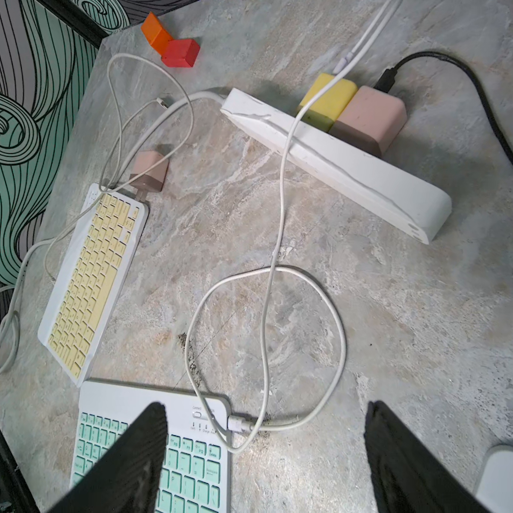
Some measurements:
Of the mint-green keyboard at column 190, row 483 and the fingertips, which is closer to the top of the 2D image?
the fingertips
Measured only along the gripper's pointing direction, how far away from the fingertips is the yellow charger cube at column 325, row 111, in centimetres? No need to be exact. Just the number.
20
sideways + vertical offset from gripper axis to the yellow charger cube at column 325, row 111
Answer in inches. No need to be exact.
2 to the right and 3 up
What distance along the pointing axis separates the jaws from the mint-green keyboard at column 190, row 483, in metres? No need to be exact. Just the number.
0.09
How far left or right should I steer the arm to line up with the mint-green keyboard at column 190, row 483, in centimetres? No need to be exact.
6 to the left
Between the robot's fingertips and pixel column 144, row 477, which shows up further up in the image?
the robot's fingertips
